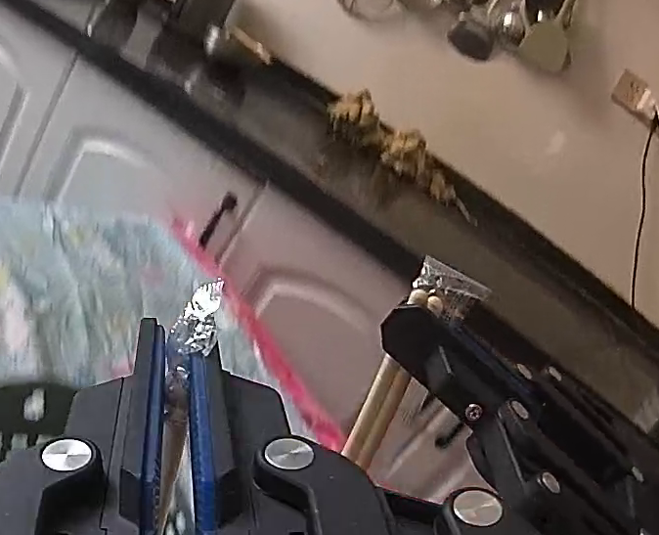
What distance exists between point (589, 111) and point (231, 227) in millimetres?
818

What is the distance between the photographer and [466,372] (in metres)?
0.176

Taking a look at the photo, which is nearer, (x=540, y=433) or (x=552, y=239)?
(x=540, y=433)

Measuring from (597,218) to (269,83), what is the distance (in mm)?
768

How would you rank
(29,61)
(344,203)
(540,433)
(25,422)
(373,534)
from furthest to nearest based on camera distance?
(29,61) > (344,203) > (25,422) > (540,433) > (373,534)

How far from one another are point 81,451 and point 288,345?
79.9 centimetres

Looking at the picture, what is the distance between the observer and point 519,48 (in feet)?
3.748

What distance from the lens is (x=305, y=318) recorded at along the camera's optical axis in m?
0.854

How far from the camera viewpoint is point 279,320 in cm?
86.5

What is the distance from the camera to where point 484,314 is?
29.78 inches

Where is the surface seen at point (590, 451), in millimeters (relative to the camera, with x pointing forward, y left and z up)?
(189, -93, -63)

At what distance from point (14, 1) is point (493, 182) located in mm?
1022

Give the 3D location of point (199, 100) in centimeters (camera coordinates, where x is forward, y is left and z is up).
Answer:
(81.8, 18.0, 23.7)

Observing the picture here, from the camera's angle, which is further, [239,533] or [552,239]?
[552,239]

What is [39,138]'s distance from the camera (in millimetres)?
932

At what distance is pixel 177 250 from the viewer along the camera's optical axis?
2.582ft

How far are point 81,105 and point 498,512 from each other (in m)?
0.961

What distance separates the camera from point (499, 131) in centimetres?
124.3

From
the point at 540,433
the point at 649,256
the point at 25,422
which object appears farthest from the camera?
the point at 649,256

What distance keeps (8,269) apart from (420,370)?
50.1cm

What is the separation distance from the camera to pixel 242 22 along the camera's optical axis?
133.5cm

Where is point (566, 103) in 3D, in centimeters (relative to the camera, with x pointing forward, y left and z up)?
(118.4, -52.1, 32.3)

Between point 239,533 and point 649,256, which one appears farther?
point 649,256
